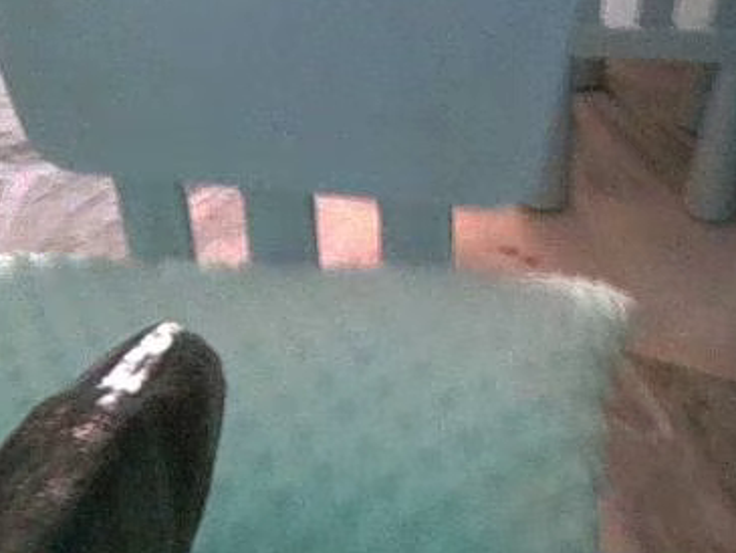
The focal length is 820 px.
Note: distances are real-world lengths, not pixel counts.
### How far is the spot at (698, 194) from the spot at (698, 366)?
approximately 324mm

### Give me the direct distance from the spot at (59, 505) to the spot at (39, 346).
approximately 400mm

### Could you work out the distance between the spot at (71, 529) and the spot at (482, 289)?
approximately 389mm

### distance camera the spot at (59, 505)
approximately 64mm

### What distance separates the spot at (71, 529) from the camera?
approximately 64mm

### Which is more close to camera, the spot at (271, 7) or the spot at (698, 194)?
the spot at (271, 7)

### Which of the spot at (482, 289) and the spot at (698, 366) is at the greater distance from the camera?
the spot at (698, 366)

